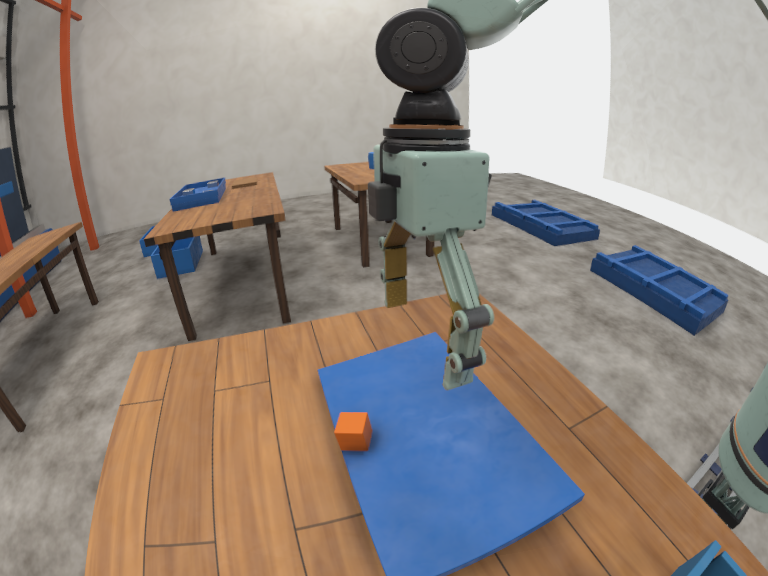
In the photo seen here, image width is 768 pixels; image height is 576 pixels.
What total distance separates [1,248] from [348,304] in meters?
3.534

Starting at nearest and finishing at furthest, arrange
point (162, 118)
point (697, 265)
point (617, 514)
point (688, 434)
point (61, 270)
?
1. point (617, 514)
2. point (688, 434)
3. point (697, 265)
4. point (61, 270)
5. point (162, 118)

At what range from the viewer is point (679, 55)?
4707mm

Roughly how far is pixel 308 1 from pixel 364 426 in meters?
6.115

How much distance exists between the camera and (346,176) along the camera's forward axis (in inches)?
117.39

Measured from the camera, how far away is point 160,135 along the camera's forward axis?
4.377 meters

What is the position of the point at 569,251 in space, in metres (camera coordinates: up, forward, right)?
(0.381, 3.314, 1.937)

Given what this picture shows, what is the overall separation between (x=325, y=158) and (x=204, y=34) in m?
2.951

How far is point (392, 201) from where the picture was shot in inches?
13.36

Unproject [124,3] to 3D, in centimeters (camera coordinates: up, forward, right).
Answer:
(443.4, 309.8, -404.5)

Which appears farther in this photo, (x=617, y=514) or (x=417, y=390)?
(x=417, y=390)

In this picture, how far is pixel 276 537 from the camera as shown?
0.384m

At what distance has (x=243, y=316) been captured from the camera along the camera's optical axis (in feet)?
7.745

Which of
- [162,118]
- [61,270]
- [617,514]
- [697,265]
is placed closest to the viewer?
[617,514]

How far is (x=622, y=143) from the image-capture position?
23.682 ft

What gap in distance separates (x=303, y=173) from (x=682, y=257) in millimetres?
5687

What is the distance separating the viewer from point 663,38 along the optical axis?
4885 millimetres

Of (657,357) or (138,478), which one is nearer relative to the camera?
(138,478)

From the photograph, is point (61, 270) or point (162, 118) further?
point (162, 118)

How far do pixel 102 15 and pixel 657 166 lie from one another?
11.658 m

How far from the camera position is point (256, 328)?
222.7 cm

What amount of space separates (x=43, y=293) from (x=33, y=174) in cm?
292.0

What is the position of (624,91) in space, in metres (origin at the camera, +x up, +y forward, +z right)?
(5.074, 6.595, 6.210)
